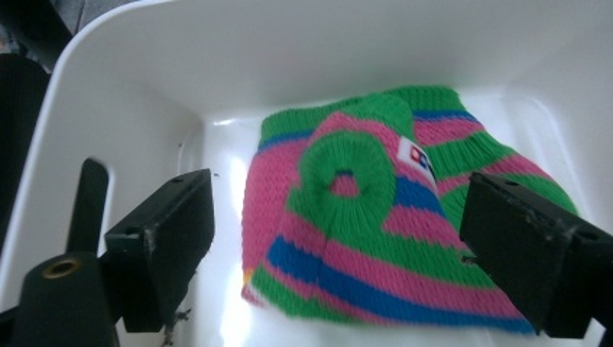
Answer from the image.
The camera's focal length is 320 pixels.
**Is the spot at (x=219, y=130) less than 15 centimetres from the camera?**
no

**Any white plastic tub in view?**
yes

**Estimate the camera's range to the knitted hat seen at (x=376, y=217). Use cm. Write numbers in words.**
sixteen centimetres

